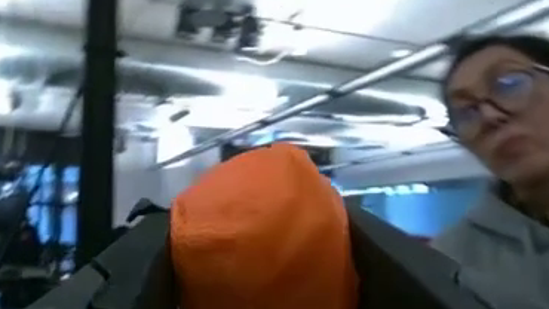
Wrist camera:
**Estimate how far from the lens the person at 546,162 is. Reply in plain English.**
1.8 ft, roughly.

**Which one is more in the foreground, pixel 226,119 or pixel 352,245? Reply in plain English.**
Pixel 352,245 is nearer.

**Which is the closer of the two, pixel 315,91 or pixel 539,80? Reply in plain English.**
Pixel 539,80, I think.

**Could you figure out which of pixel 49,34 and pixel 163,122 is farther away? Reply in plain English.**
I'd go with pixel 163,122.

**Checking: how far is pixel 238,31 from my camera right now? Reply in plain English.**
12.8 ft, roughly.

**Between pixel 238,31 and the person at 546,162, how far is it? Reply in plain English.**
My estimate is 11.6 ft.

